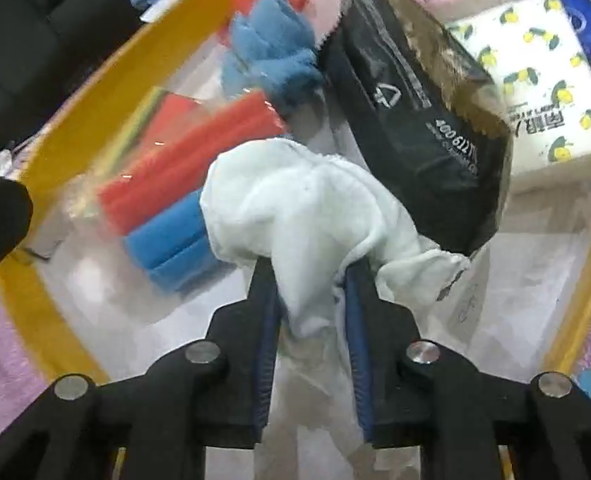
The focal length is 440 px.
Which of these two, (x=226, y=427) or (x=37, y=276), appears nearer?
(x=226, y=427)

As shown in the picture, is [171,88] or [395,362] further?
[171,88]

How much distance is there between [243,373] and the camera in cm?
8.0

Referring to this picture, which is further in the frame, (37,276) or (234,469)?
(37,276)

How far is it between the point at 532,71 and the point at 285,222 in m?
0.100

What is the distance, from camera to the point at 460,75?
11.7cm

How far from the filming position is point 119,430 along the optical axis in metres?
0.070

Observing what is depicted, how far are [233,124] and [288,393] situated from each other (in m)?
0.100

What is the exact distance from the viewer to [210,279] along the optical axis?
6.72 inches

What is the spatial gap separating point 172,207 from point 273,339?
83 millimetres

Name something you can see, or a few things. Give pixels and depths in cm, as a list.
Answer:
- white cloth [312,203]: 10.5 cm

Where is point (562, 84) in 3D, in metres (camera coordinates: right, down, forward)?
(0.090, -0.049, 0.120)

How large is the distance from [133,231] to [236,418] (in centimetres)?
10.6

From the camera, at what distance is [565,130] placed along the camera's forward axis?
118mm

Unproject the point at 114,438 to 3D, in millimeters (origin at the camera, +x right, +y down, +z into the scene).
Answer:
(-33, 38, 70)

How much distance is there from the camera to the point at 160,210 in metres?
0.157

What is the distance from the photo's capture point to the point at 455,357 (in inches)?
3.07

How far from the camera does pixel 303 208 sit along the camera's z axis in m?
0.104
